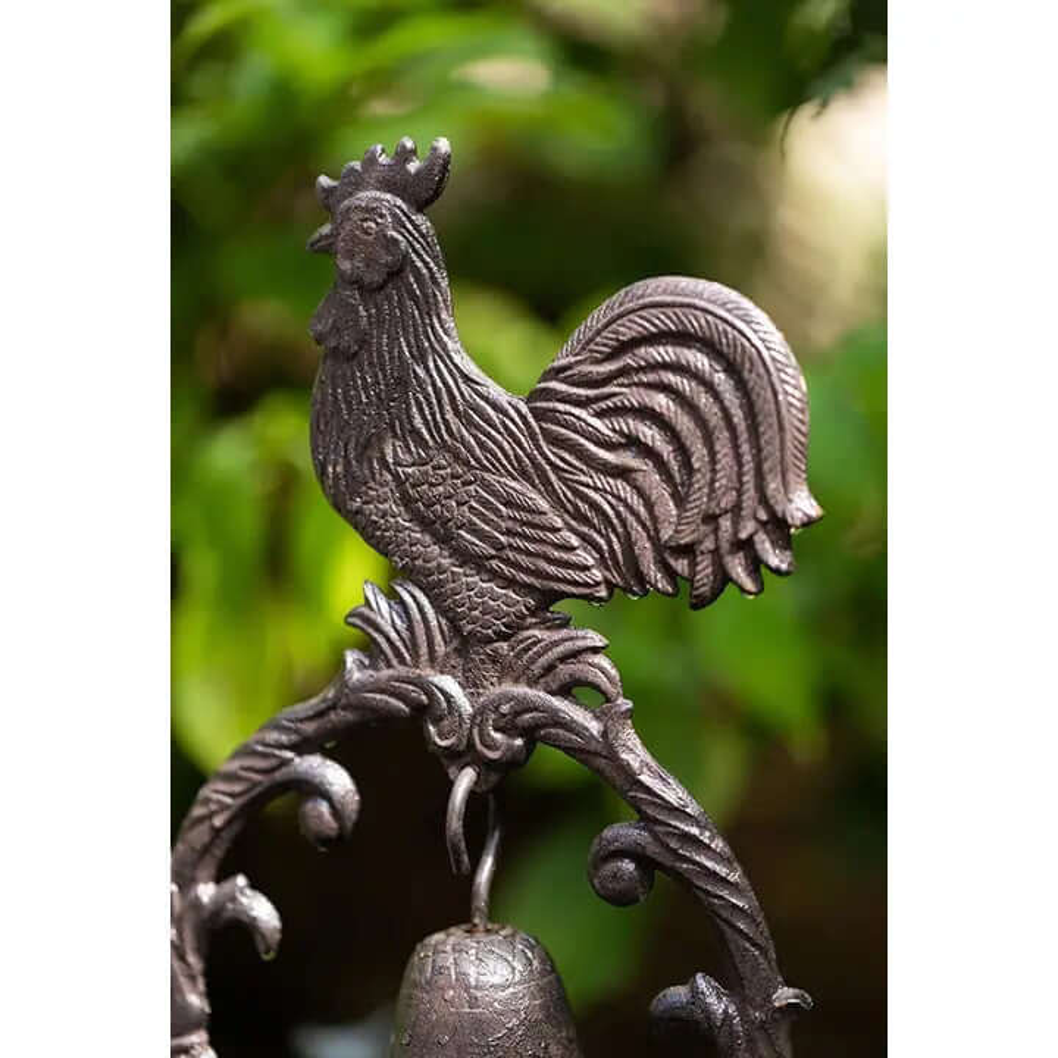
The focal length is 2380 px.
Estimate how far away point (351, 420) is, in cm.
67.6
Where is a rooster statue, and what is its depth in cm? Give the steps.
Location: (556, 456)
Endpoints: (313, 328), (789, 531)
Span in the image = sqrt((789 - 313)^2 + (531 - 328)^2) = 517 px
Actual span ≈ 14.1 cm
Depth = focal length * actual span / span in the image = 2380 * 14.1 / 517 = 64.9 cm
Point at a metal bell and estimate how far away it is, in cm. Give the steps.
Location: (482, 998)
Endpoints: (400, 994), (567, 1004)
Span in the image = sqrt((567 - 400)^2 + (1004 - 994)^2) = 167 px
Actual span ≈ 4.6 cm
Depth = focal length * actual span / span in the image = 2380 * 4.6 / 167 = 65.6 cm
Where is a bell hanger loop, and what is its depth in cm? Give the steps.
Location: (462, 845)
Endpoints: (463, 769), (482, 927)
Span in the image = sqrt((482 - 463)^2 + (927 - 769)^2) = 159 px
Actual span ≈ 4.4 cm
Depth = focal length * actual span / span in the image = 2380 * 4.4 / 159 = 65.9 cm
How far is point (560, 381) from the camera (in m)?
0.65
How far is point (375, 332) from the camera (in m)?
0.67
